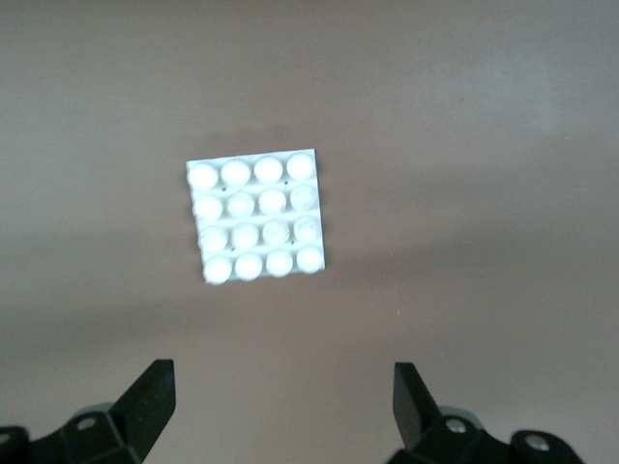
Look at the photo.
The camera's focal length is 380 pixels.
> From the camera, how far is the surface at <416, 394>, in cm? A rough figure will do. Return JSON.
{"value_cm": 12}
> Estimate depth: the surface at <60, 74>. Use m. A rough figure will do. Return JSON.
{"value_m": 0.35}
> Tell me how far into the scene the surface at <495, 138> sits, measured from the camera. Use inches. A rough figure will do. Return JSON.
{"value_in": 16}
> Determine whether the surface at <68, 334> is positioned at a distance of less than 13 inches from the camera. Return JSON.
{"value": false}
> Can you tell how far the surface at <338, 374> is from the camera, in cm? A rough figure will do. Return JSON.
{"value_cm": 44}
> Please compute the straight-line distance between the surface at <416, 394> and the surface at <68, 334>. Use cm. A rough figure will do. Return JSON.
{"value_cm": 41}
